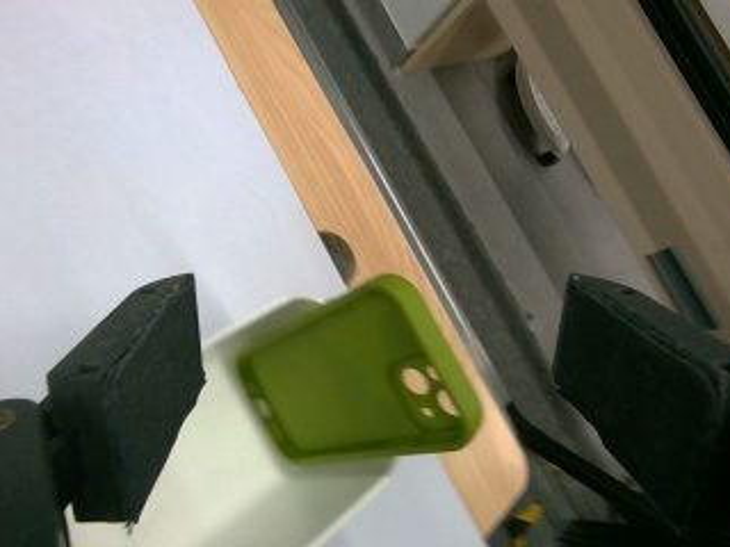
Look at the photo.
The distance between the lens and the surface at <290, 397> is 276 mm.
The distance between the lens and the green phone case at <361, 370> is 228 mm.
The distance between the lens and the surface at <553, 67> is 1250 mm.
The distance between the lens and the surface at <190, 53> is 359 mm.
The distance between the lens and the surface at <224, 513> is 268 mm.
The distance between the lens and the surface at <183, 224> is 312 mm.
